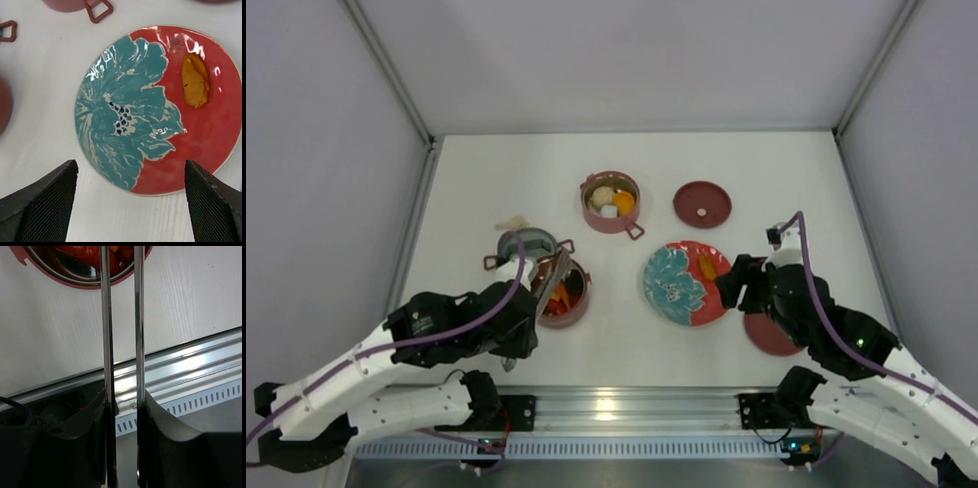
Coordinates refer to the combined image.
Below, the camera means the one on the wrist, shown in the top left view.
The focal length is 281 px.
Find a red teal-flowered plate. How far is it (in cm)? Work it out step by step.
Pixel: (221, 123)
Edge pixels: (82, 150), (236, 68)
Size in the image = √((236 - 82)² + (150 - 68)²) = 174 px
Real size ≈ 21.1 cm
Distance from the camera = focal length · real size / size in the image = 281 · 21.1 / 174 = 34.1 cm
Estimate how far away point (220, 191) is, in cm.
10.0
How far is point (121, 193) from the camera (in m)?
0.356
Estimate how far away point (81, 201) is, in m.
0.370
